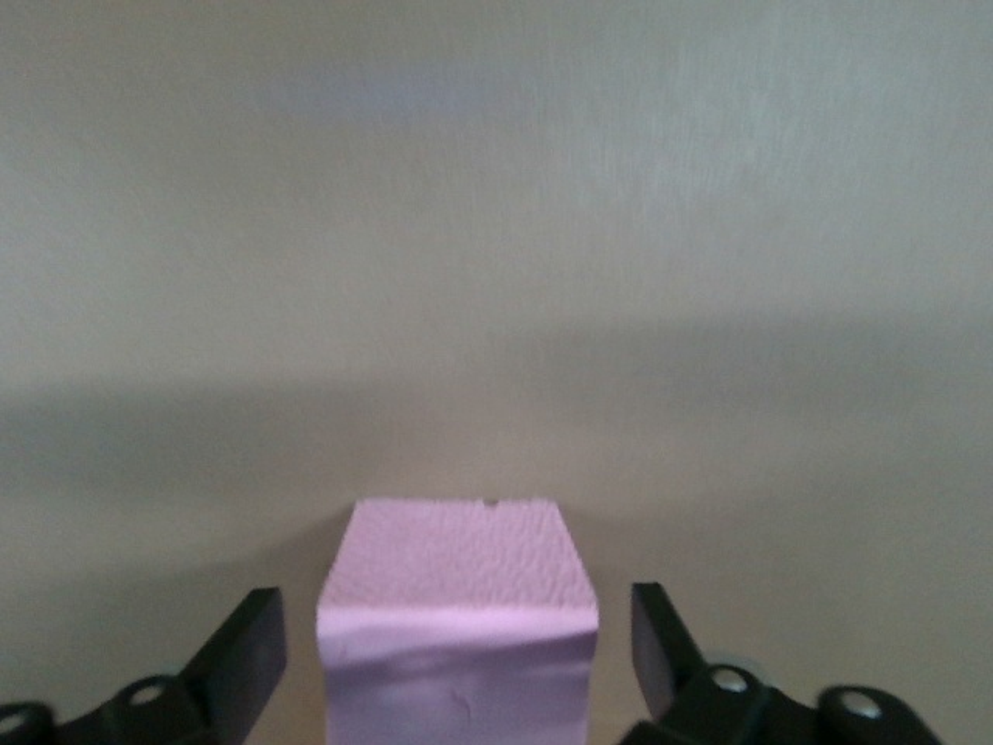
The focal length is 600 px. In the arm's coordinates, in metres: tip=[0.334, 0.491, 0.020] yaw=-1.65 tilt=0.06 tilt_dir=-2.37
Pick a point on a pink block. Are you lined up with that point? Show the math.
Pink block: pixel (456, 606)
Going straight down, the gripper lands at: (460, 593)
Offset right in the image ~ 0.000 m
Offset up in the image ~ 0.015 m (as if seen from straight overhead; perspective puts the point's pixel below the landing spot)
Image right, in the arm's axes = (cos(yaw), sin(yaw)) = (cos(-1.65), sin(-1.65)) = (-0.079, -0.997)
Image up, in the arm's axes = (-sin(yaw), cos(yaw)) = (0.997, -0.079)
Move = offset right * image right + offset up * image up = 0.000 * (-0.079, -0.997) + 0.015 * (0.997, -0.079) = (0.015, -0.001) m
Goal = tip + move = (0.334, 0.491) + (0.015, -0.001) = (0.349, 0.490) m
Distance to move = sqrt(0.015**2 + (-0.001)**2) = 0.015 m
Lined up (within 0.02 m)? 0.015 < 0.02, so yes
